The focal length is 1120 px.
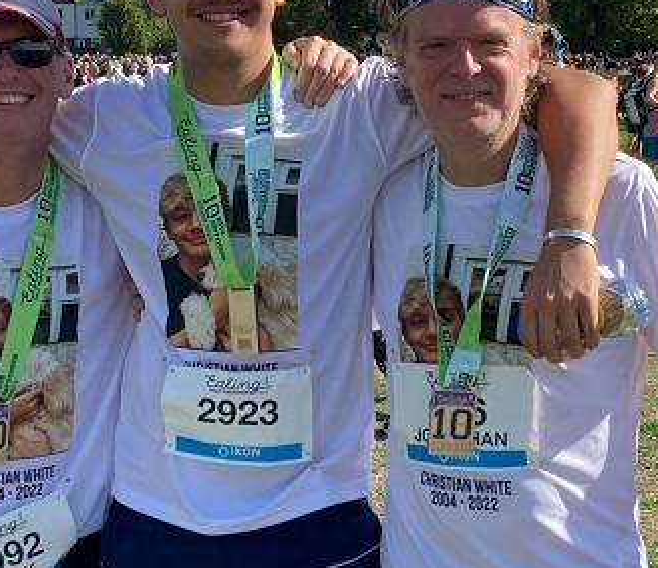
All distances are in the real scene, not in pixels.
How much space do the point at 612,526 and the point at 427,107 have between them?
92 cm

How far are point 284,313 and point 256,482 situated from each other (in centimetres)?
38

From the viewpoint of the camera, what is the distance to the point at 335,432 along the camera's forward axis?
8.27ft

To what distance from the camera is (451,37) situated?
7.45 feet

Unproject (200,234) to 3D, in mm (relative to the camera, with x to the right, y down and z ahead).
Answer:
(-291, -112, 2514)

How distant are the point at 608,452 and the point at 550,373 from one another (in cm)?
21

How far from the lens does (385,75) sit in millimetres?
2726

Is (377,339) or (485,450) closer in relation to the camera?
(485,450)

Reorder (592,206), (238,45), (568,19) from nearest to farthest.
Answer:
(592,206), (238,45), (568,19)

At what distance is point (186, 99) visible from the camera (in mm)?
2579

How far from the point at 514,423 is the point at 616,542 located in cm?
33

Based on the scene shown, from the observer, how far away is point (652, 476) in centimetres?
626

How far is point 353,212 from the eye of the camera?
98.7 inches

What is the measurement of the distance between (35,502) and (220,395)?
0.47 meters

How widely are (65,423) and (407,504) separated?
775 millimetres

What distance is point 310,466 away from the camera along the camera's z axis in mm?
2483

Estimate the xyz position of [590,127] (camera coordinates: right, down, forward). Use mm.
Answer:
(520, -312, 2267)

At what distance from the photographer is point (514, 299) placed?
2263mm

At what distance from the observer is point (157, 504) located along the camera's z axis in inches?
96.1

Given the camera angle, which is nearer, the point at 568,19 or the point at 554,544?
the point at 554,544

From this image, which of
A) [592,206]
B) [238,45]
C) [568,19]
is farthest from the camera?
[568,19]

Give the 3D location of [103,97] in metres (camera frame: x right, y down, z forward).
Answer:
(-0.55, -0.45, 2.67)
